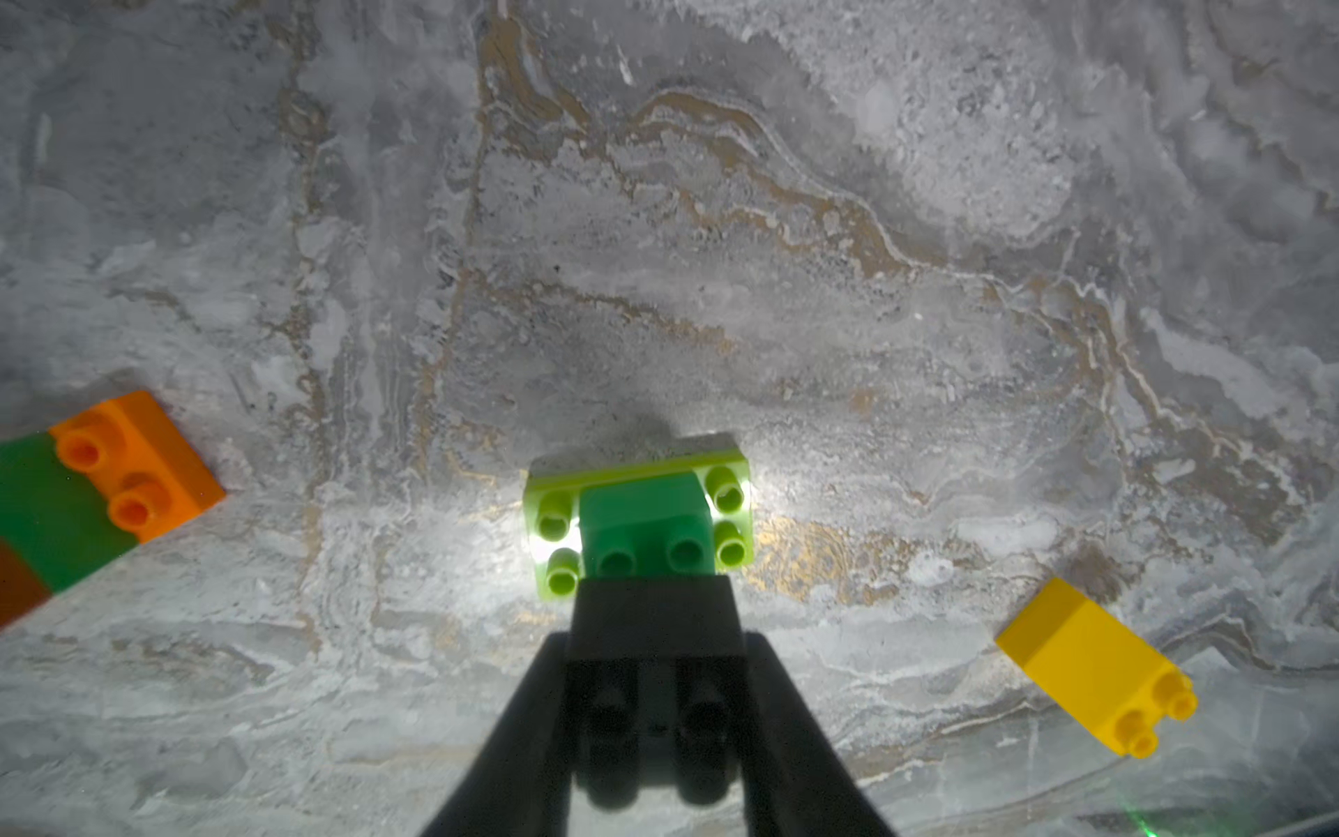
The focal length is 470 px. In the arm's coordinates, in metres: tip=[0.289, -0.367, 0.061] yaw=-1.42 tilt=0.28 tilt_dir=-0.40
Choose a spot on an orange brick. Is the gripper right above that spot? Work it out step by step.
Orange brick: pixel (118, 443)
Going straight down, the gripper lands at: (660, 660)
Error right in the picture ≈ -0.124 m
Error up in the picture ≈ 0.035 m
Picture right, in the arm's axes = (cos(yaw), sin(yaw)) = (cos(-1.42), sin(-1.42)) = (0.150, -0.989)
Picture up, in the arm's axes = (-sin(yaw), cos(yaw)) = (0.989, 0.150)
Move = error right × picture right + error up × picture up = -0.124 × (0.150, -0.989) + 0.035 × (0.989, 0.150) = (0.016, 0.128) m
Goal = tip + move = (0.289, -0.367) + (0.016, 0.128) = (0.305, -0.239) m
Distance to move = √(0.016² + 0.128²) = 0.129 m
Lined up (within 0.02 m)? 0.129 ≥ 0.02, so no
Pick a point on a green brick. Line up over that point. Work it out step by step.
Green brick: pixel (634, 510)
Going straight down, the gripper lands at: (660, 660)
Error right in the picture ≈ -0.003 m
Error up in the picture ≈ 0.020 m
Picture right, in the arm's axes = (cos(yaw), sin(yaw)) = (cos(-1.42), sin(-1.42)) = (0.150, -0.989)
Picture up, in the arm's axes = (-sin(yaw), cos(yaw)) = (0.989, 0.150)
Move = error right × picture right + error up × picture up = -0.003 × (0.150, -0.989) + 0.020 × (0.989, 0.150) = (0.019, 0.006) m
Goal = tip + move = (0.289, -0.367) + (0.019, 0.006) = (0.308, -0.361) m
Distance to move = √(0.019² + 0.006²) = 0.01992 m
Lined up already (within 0.02 m)? 0.01992 < 0.02, so yes
